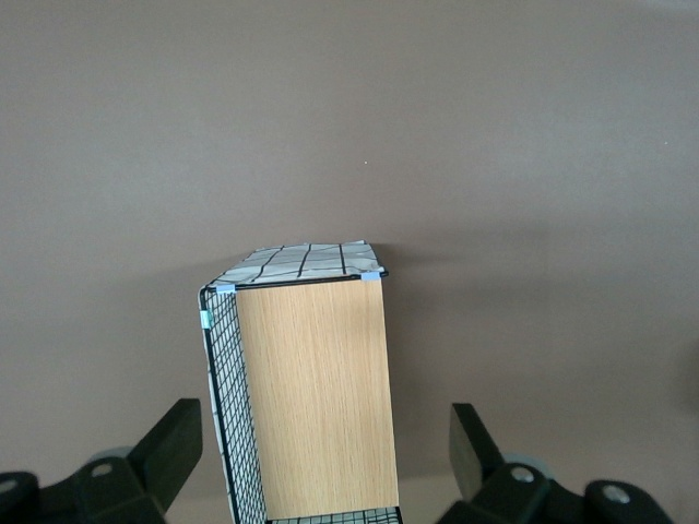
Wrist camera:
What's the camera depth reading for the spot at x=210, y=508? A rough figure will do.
62 centimeters

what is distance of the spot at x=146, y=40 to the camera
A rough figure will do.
53 centimeters

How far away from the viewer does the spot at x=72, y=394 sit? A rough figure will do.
59 centimeters

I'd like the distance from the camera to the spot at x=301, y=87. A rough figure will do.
54 centimeters

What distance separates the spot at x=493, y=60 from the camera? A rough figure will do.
54 centimeters

